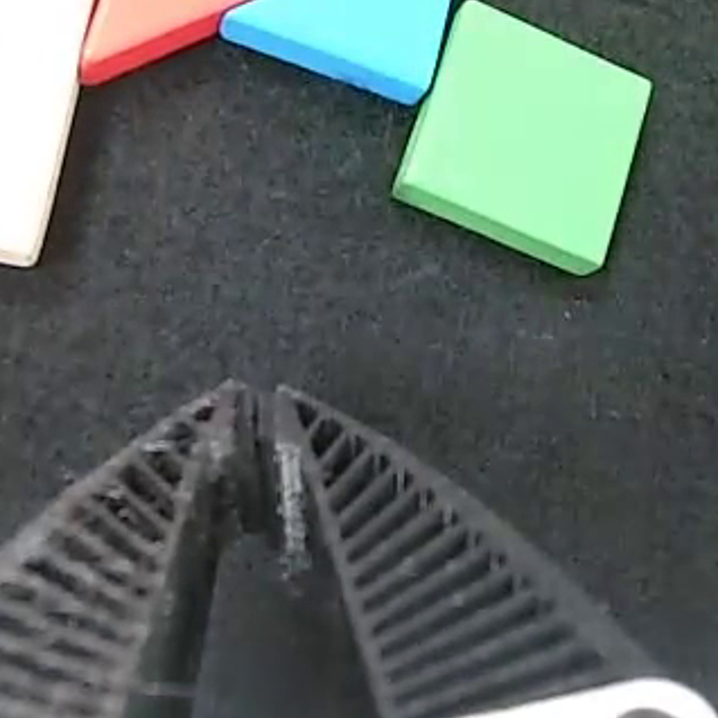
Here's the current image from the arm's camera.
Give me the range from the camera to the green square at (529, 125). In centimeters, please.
Maybe 16.8 centimeters.

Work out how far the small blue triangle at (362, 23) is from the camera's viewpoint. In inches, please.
6.5 inches, roughly.

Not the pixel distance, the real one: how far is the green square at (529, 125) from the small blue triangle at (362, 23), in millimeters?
approx 32 millimeters

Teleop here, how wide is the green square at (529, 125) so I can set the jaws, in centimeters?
Maybe 3.6 centimeters.

